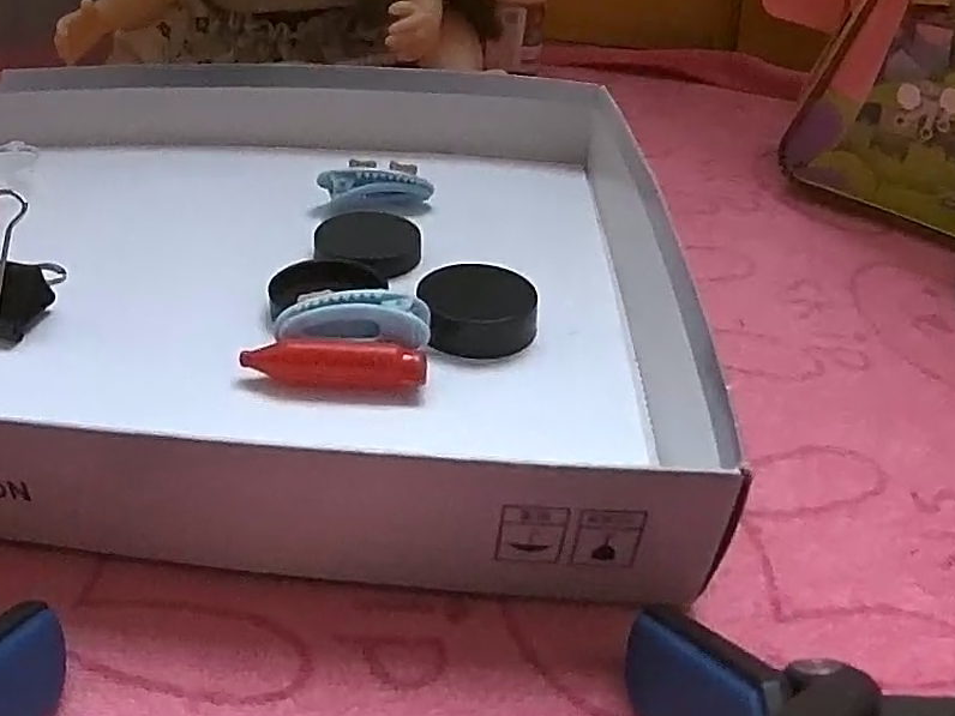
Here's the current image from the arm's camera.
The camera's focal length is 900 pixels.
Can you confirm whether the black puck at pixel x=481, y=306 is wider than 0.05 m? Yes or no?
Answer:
no
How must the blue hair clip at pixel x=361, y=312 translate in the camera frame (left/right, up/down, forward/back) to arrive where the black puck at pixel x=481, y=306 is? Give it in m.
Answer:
right: 0.032 m, then up: 0.003 m, then forward: 0.011 m
